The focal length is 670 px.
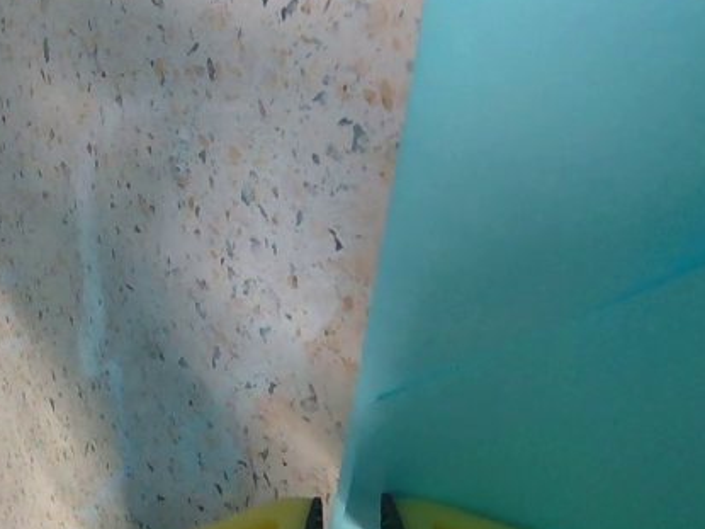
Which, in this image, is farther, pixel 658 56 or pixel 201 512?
pixel 201 512

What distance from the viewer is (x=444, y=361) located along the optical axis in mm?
83

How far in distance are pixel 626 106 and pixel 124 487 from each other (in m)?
0.156

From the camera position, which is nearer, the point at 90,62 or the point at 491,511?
the point at 491,511

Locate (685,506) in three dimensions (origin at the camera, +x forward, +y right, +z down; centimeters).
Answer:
(6.4, 3.2, 2.3)

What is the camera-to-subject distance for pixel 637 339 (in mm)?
65

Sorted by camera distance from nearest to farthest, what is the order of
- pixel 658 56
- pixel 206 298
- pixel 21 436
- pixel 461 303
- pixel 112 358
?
1. pixel 658 56
2. pixel 461 303
3. pixel 206 298
4. pixel 112 358
5. pixel 21 436

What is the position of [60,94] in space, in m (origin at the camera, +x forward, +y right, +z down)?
(0.158, -0.070, -0.040)

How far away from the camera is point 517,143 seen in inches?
2.76

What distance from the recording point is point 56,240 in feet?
0.577

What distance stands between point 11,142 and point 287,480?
0.135 metres

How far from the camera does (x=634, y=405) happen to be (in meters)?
0.066

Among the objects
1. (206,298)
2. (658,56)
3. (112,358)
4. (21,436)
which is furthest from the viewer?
(21,436)

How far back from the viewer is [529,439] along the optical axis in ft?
0.247

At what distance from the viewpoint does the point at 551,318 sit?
0.233 ft

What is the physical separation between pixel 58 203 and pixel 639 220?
149 mm

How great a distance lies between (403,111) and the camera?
83mm

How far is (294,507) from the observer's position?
0.083 metres

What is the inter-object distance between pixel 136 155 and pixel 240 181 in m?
0.036

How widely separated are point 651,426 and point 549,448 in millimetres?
12

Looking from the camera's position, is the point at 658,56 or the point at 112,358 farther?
the point at 112,358

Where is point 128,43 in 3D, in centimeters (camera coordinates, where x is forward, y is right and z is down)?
(13.1, -4.4, -4.3)
